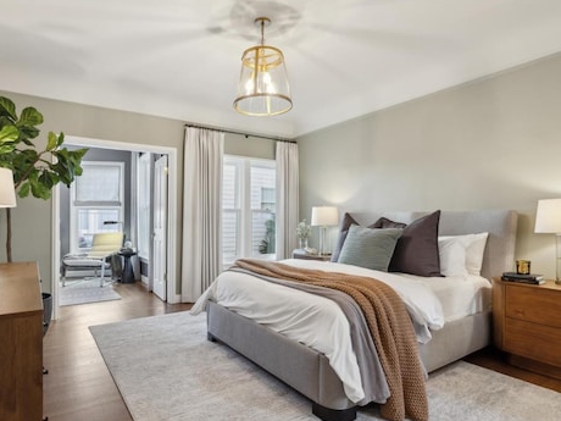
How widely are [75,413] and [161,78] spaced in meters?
3.43

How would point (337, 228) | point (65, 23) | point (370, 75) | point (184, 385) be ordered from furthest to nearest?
point (337, 228), point (370, 75), point (65, 23), point (184, 385)

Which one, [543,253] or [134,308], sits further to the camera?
[134,308]

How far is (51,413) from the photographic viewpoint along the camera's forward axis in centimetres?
198

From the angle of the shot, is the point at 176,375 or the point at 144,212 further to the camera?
the point at 144,212

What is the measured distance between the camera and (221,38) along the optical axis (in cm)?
314

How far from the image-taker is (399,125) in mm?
4330

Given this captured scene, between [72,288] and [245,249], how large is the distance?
2.96 metres

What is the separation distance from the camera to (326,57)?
142 inches

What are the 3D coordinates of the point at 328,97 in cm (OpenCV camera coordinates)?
(61, -149, 472)

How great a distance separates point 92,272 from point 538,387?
691cm

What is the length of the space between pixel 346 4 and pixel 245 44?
98 centimetres

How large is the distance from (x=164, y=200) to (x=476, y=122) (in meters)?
3.91

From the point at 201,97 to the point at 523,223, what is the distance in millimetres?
3797

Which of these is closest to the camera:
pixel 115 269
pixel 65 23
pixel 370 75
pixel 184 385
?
pixel 184 385

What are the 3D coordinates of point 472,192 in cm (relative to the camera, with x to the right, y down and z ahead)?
(190, -17, 369)

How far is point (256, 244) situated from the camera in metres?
5.66

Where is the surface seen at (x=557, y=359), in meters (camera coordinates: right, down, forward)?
(2.00, 1.09, 2.68)

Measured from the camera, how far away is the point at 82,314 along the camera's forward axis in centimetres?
404

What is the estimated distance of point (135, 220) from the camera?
7.01m

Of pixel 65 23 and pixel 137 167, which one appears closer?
pixel 65 23

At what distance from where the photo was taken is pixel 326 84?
4.30 m

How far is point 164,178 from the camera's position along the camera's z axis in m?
4.99
